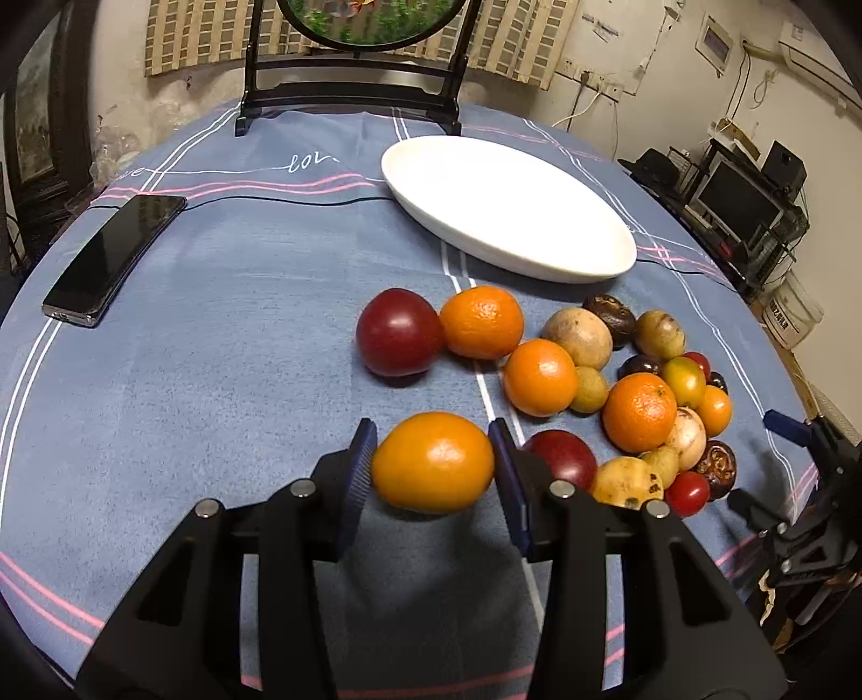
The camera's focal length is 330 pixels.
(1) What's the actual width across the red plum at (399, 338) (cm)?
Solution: Just about 4.0 centimeters.
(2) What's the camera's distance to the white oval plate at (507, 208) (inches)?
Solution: Roughly 12.0 inches.
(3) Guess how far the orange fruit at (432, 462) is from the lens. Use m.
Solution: Close to 0.099 meters.
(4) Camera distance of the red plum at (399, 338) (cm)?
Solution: It's roughly 14.3 centimeters from the lens.
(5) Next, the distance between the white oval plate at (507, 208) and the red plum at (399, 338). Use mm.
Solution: That's roughly 226 millimeters.
